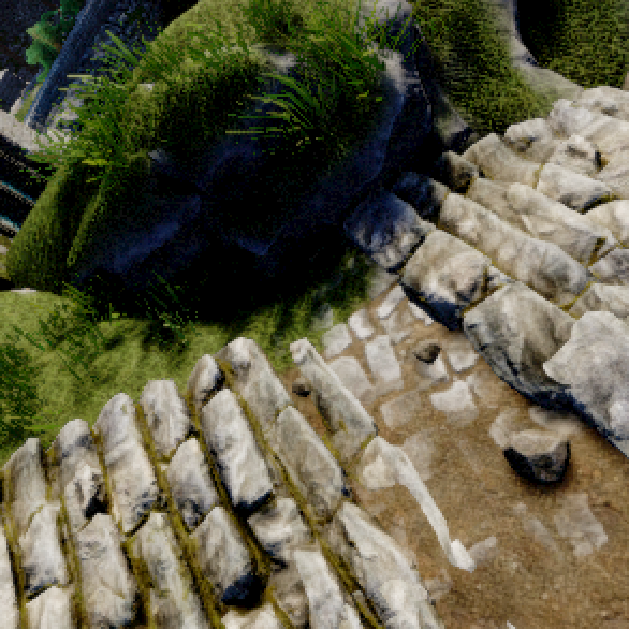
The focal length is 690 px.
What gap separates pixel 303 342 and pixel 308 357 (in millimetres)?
181

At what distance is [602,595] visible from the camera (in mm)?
3647

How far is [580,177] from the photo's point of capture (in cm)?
539

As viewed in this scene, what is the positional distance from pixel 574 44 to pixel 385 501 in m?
4.73

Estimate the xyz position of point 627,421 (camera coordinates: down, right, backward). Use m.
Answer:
(0.49, 1.52, -3.90)

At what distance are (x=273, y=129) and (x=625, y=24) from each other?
3463 mm

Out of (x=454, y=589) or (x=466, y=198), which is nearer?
(x=454, y=589)

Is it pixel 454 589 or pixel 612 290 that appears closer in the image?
pixel 454 589

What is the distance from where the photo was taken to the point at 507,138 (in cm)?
621

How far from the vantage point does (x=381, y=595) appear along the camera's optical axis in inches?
157

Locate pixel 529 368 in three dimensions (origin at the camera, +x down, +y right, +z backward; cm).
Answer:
(27, 119, -435)

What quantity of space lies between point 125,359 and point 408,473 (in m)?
2.77

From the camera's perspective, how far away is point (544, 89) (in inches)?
254

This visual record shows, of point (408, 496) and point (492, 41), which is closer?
point (408, 496)

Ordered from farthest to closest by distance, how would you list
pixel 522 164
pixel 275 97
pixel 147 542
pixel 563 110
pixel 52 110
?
pixel 52 110 → pixel 563 110 → pixel 522 164 → pixel 275 97 → pixel 147 542

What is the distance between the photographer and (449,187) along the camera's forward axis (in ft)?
19.2

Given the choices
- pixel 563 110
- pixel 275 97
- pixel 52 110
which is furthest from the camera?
pixel 52 110

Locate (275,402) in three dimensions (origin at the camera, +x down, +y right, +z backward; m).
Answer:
(0.60, -0.31, -5.08)

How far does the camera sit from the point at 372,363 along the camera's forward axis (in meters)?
5.07

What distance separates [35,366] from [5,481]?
138cm

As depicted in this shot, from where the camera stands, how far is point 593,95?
249 inches

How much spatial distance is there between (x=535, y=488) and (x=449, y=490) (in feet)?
1.48

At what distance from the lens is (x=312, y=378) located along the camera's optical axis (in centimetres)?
518
